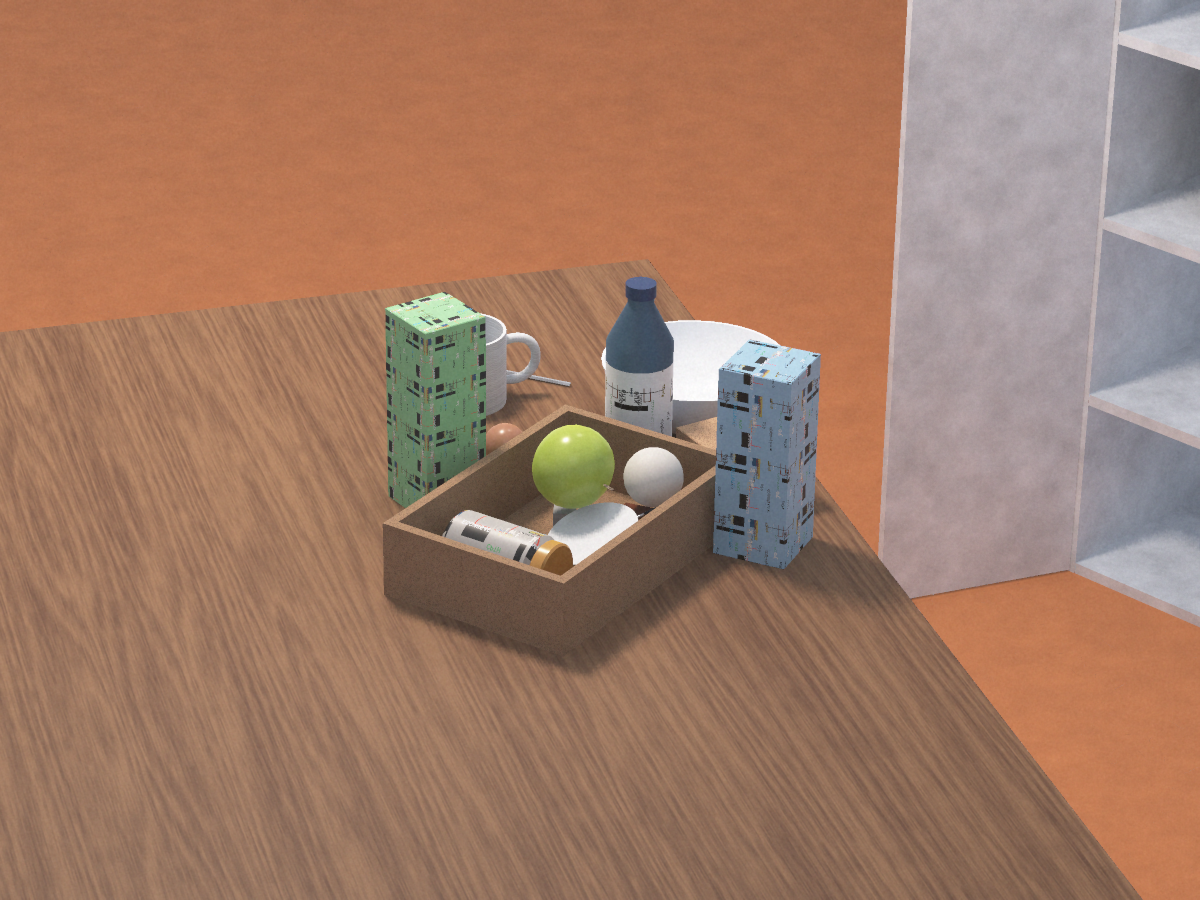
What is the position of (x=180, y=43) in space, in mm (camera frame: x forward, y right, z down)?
(6464, -752, -728)

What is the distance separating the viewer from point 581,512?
3406 mm

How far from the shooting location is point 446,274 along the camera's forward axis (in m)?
5.579

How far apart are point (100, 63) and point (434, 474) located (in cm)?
309.6

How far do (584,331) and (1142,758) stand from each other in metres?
0.962

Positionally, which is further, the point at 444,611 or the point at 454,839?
the point at 444,611

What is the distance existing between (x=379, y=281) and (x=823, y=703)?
2.485 meters

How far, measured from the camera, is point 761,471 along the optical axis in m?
3.356

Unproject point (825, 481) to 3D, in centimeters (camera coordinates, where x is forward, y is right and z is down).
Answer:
(497.3, 31.1, 4.3)

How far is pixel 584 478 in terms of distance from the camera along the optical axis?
3.370 meters

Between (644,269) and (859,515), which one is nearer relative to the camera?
(644,269)

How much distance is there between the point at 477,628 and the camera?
3285 millimetres

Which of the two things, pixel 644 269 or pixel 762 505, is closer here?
pixel 762 505

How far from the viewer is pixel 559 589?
321.4 cm

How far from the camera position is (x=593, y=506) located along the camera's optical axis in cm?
340.8

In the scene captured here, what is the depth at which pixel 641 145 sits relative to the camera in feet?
19.879

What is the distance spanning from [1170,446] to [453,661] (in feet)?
6.010
